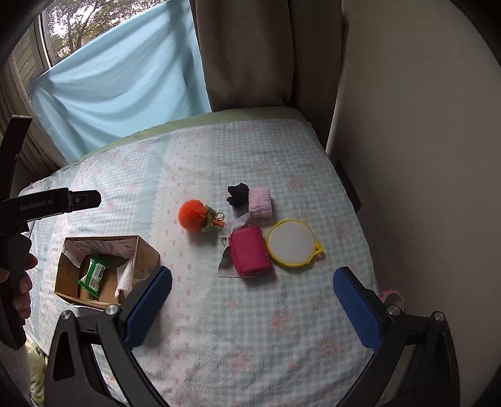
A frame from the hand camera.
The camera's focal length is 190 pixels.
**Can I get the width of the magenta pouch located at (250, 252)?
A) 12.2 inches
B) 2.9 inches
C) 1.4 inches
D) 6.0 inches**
B)

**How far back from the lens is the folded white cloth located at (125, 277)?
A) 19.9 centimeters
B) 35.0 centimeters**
B)

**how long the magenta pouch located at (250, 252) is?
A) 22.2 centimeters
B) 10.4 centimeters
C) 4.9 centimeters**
B)

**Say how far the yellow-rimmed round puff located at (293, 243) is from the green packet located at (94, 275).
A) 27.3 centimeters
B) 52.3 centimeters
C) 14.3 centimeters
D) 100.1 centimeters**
B)

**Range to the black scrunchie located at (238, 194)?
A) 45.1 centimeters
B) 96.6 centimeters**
A)

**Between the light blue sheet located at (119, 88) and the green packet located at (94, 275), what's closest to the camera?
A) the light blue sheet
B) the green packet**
B)

